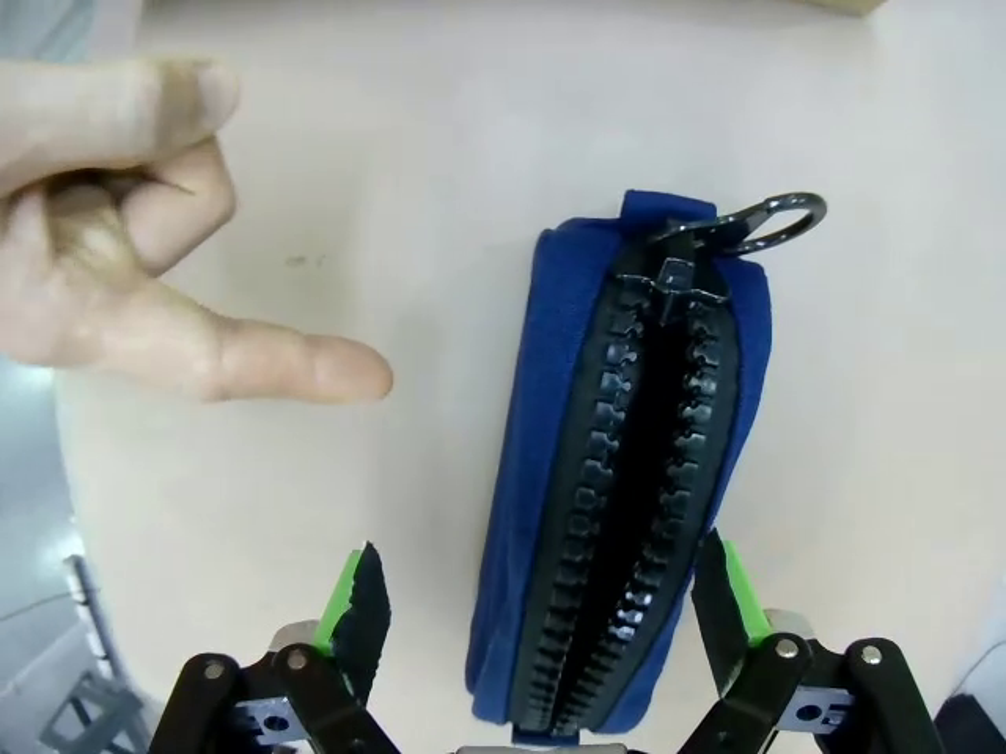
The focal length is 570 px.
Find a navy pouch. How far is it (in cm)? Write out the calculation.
Position in the image: (648, 336)
Edge pixels: (509, 414), (723, 487)
Span in the image = sqrt((723 - 509)**2 + (487 - 414)**2) = 226 px
True span ~ 6.4 cm
Depth = focal length * true span / span in the image = 570 * 6.4 / 226 = 16.1 cm
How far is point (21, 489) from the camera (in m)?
1.185
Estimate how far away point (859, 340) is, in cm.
22.7
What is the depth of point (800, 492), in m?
0.246
